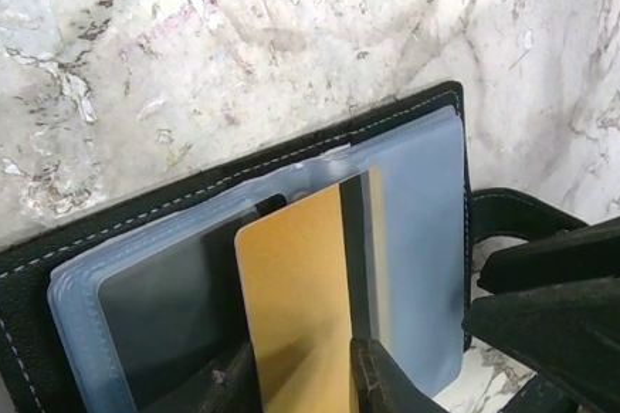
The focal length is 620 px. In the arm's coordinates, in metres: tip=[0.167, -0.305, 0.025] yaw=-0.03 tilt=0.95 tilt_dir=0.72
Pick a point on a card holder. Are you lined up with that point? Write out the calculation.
Card holder: pixel (9, 277)
Spot straight below the gripper: (291, 347)
Gap right in the image ≈ -0.059 m
Gap up in the image ≈ 0.028 m
Image right, in the arm's axes = (cos(yaw), sin(yaw)) = (cos(-0.03), sin(-0.03)) = (1.000, -0.030)
Image up, in the arm's axes = (-sin(yaw), cos(yaw)) = (0.030, 1.000)
Move = gap right · image right + gap up · image up = -0.059 · (1.000, -0.030) + 0.028 · (0.030, 1.000) = (-0.058, 0.030) m
Target = tip + move = (0.167, -0.305) + (-0.058, 0.030) = (0.109, -0.275) m
Distance to move = √((-0.058)² + 0.030²) = 0.065 m
Lined up (within 0.02 m)? 0.065 ≥ 0.02, so no
